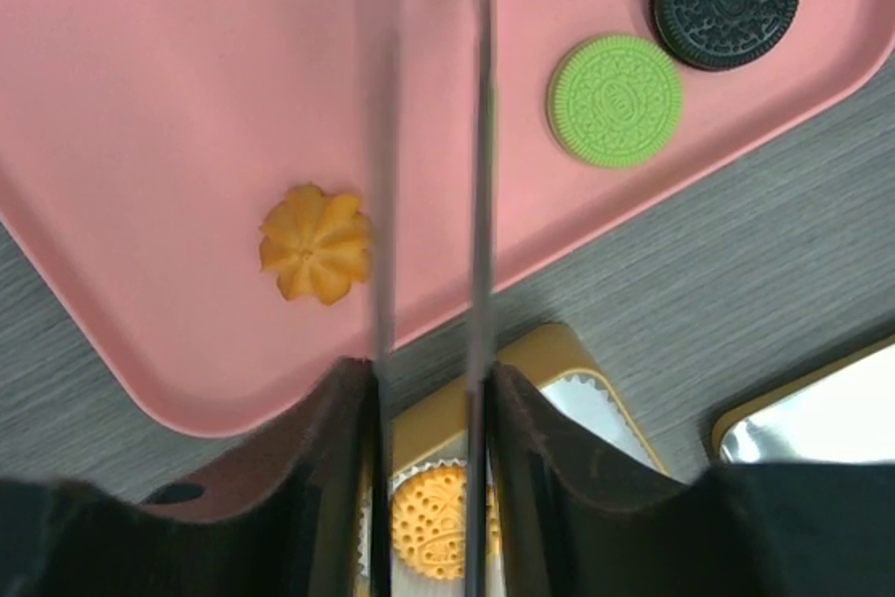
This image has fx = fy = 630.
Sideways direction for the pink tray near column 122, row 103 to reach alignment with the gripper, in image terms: right.
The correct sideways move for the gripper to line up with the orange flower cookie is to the left.
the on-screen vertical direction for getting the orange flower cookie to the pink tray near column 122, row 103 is up
